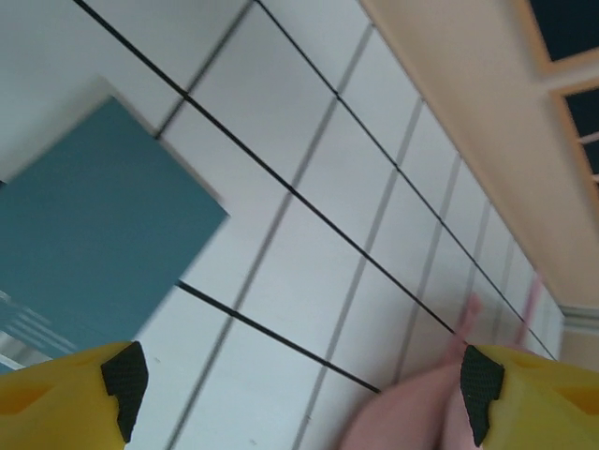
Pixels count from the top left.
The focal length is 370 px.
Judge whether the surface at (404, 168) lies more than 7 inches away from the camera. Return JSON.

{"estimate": true}

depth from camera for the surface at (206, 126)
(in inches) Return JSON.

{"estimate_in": 9.3}

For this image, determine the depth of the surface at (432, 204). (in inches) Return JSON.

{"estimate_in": 16.3}

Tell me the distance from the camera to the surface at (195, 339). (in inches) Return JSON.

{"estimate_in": 8.9}

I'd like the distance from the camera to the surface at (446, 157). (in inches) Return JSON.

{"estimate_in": 17.3}

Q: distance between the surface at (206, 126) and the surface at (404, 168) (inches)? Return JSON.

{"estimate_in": 8.7}

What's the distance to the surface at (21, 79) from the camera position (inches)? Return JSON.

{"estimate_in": 6.8}

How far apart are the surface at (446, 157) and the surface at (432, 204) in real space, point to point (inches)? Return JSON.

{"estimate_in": 2.7}

